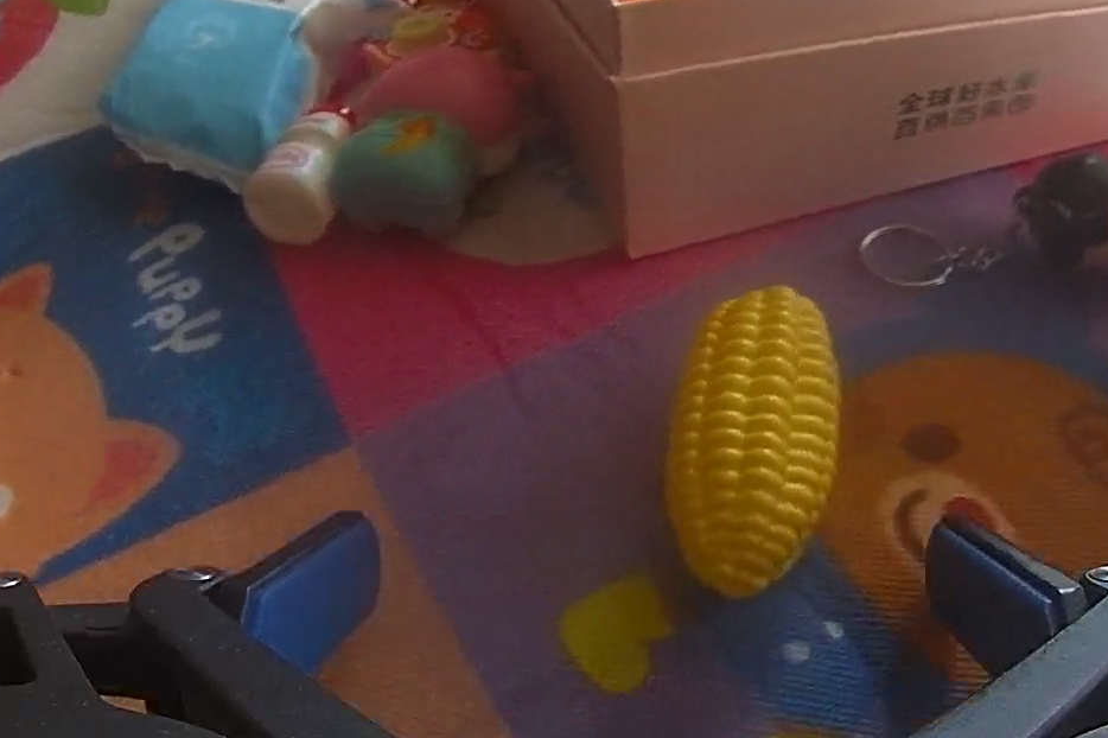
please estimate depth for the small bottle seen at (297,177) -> The camera is 227 mm from the small bottle seen at (297,177).
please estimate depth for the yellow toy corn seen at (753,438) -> The camera is 149 mm from the yellow toy corn seen at (753,438).
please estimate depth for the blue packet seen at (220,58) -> The camera is 250 mm from the blue packet seen at (220,58).
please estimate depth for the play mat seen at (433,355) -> The camera is 208 mm from the play mat seen at (433,355).
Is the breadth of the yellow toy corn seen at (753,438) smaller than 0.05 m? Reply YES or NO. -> YES
